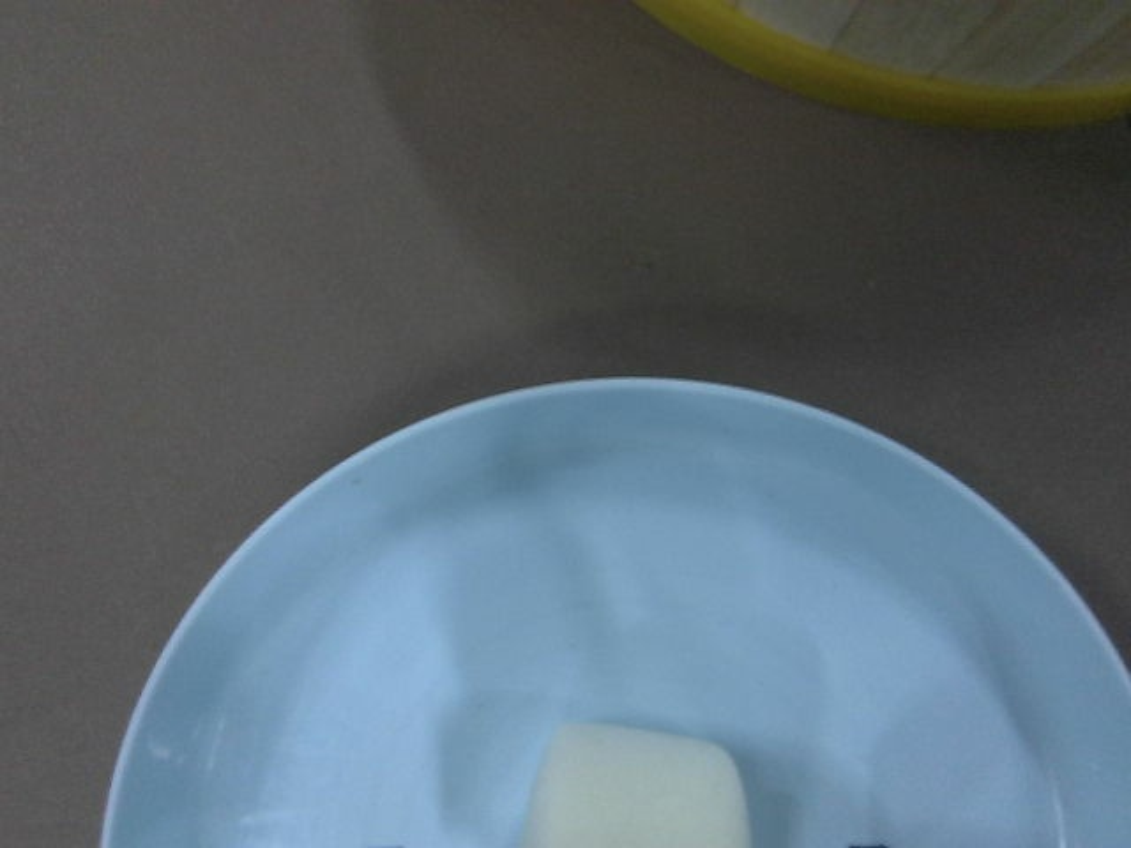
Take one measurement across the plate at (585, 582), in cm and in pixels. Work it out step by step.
Real span ≈ 15.1 cm
Edges: (188, 613), (1091, 613)
Span in the image = 1091 - 188 = 903 px
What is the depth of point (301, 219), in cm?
16.2
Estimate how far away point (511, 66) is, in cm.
16.0
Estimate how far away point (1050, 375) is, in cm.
15.6
